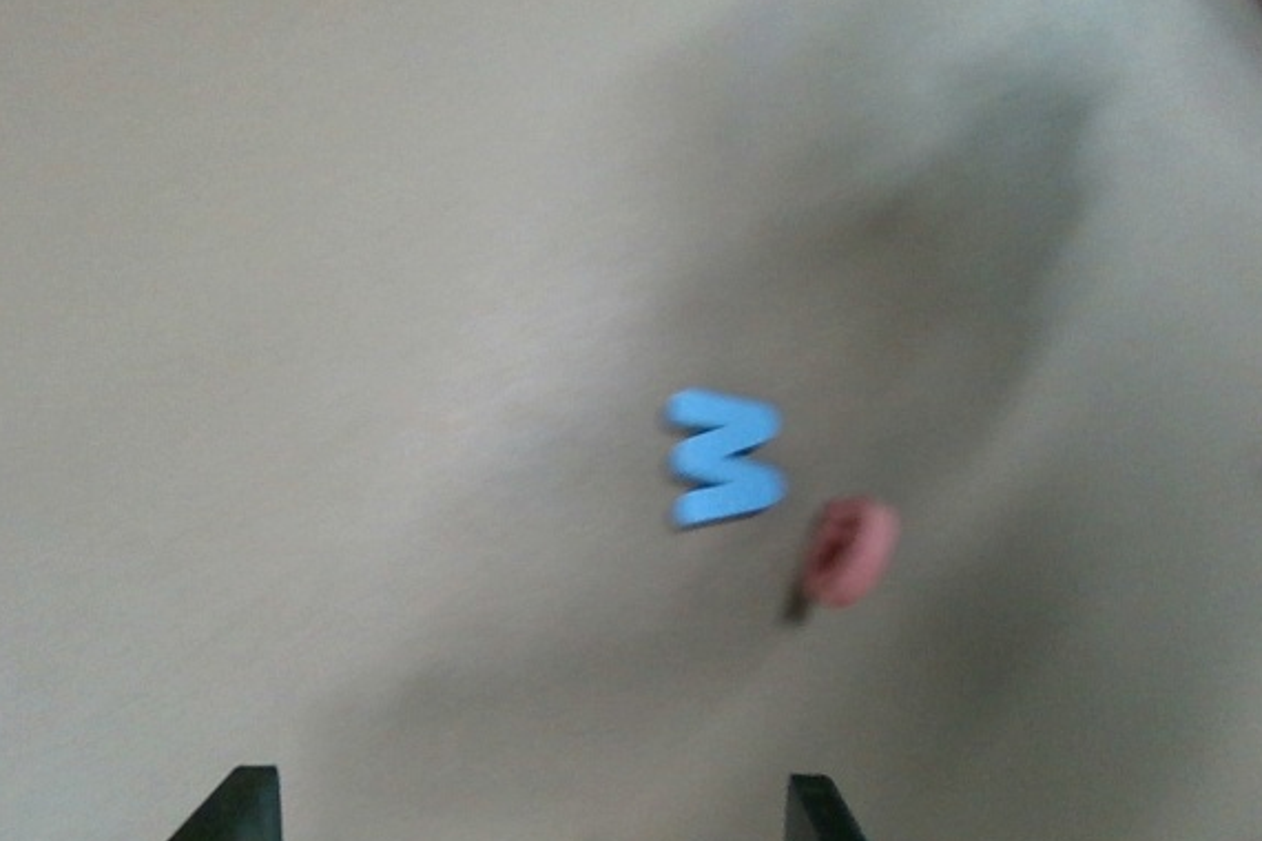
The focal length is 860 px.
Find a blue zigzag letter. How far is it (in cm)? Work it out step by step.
Location: (738, 488)
Edge pixels: (721, 394), (730, 515)
Size in the image = sqrt((730 - 721)^2 + (515 - 394)^2) = 121 px
Actual size: about 3.6 cm
Distance = focal length * actual size / size in the image = 860 * 3.6 / 121 = 25.6 cm
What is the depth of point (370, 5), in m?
0.25
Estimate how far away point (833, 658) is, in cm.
25.1
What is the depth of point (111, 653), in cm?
20.5
